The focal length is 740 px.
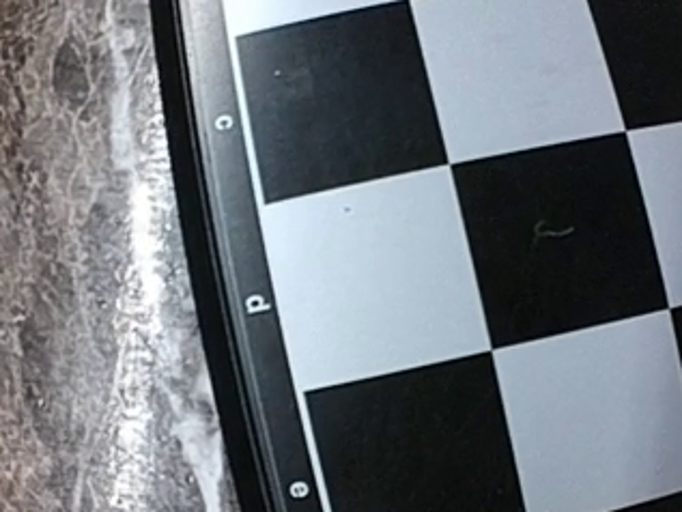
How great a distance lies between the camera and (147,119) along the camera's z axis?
14.5 cm

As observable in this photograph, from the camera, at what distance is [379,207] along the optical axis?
0.122 metres

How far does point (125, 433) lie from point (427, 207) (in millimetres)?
73

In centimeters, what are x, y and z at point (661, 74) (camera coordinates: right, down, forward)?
(5.6, -3.3, 12.0)

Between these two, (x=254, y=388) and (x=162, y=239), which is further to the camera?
(x=162, y=239)

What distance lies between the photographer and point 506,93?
0.401ft

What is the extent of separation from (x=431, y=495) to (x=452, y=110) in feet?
0.211

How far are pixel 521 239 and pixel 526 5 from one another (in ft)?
0.140

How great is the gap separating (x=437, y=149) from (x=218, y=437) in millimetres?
67

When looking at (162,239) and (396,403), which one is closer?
(396,403)

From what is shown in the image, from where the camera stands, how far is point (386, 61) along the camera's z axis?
125mm

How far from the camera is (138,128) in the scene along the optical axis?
0.475ft

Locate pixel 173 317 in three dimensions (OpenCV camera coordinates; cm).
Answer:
(-3.2, 1.2, 14.0)

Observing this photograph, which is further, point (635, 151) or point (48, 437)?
point (48, 437)

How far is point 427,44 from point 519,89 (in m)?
0.018

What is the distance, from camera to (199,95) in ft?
0.417

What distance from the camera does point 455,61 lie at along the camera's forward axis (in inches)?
4.87

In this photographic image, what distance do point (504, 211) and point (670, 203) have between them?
0.096 ft

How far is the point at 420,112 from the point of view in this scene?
123 mm

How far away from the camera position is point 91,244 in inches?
5.63

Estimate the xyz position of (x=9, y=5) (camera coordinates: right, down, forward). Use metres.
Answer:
(-0.076, -0.057, 0.151)
